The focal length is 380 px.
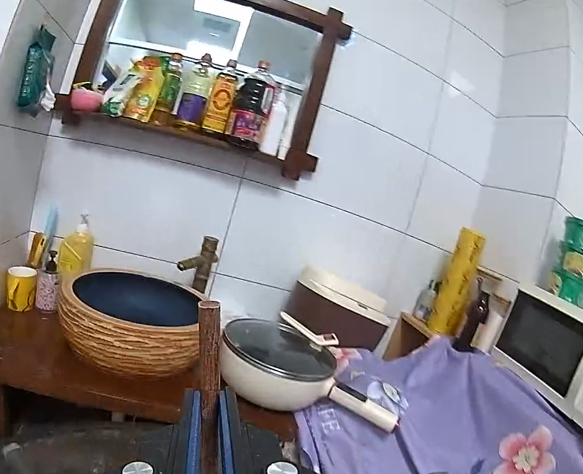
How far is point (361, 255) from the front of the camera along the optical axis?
4.192 ft

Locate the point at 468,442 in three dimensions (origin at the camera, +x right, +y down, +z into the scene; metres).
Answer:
(0.484, 0.487, 0.800)

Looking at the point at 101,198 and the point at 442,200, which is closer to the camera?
the point at 101,198

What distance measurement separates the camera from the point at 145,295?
38.33 inches

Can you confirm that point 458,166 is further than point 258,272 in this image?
Yes

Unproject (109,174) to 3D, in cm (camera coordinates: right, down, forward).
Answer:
(-51.5, -19.6, 100.7)

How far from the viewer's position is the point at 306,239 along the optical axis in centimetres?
121.2

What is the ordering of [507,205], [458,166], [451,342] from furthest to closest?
1. [458,166]
2. [507,205]
3. [451,342]

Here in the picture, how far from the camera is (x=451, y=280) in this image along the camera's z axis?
3.969ft

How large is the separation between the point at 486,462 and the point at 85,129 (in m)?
1.40

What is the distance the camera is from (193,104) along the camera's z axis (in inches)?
37.67

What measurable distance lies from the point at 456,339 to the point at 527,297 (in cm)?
26.9

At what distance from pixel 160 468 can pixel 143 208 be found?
1.07m

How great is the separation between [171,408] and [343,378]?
42.1 centimetres

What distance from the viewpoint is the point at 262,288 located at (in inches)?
47.08

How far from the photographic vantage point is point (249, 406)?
791mm

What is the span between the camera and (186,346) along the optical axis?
0.74 metres

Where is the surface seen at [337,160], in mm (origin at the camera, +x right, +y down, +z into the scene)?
(152, -243, 1199)

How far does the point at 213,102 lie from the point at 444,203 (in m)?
0.88

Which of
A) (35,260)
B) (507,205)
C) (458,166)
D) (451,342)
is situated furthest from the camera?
(458,166)

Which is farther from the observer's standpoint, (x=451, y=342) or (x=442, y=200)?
(x=442, y=200)

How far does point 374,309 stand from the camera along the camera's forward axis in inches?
42.95

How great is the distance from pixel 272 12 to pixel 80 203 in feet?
2.72
